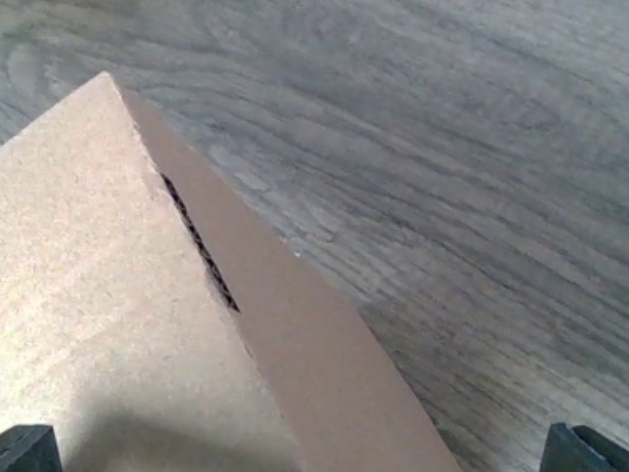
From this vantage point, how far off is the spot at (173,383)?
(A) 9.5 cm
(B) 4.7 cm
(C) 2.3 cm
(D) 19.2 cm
(A)
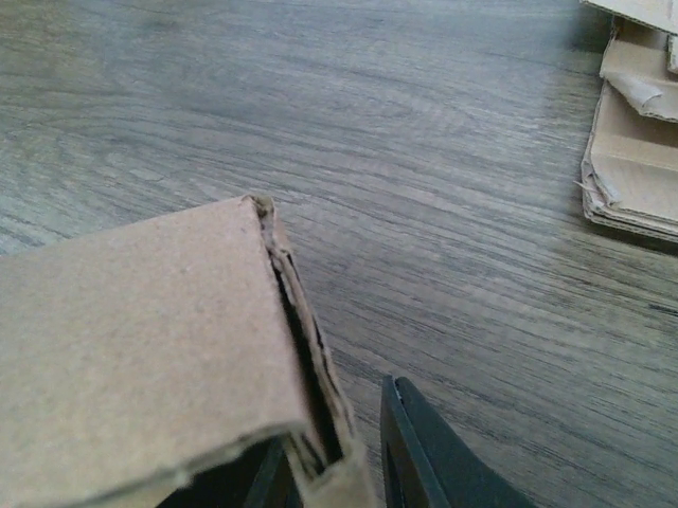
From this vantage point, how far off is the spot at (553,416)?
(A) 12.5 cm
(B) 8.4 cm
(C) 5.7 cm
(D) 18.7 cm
(A)
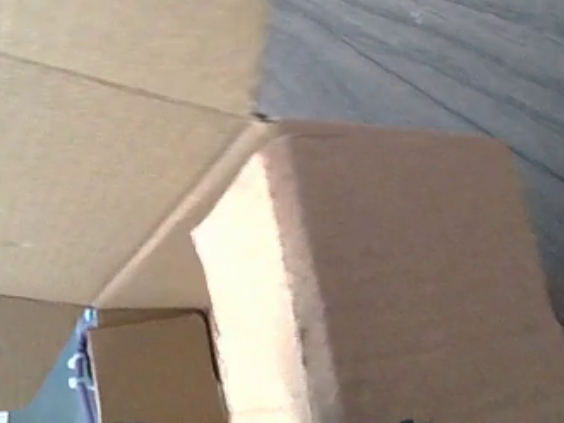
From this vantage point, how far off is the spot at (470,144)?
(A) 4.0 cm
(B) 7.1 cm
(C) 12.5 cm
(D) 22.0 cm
(C)
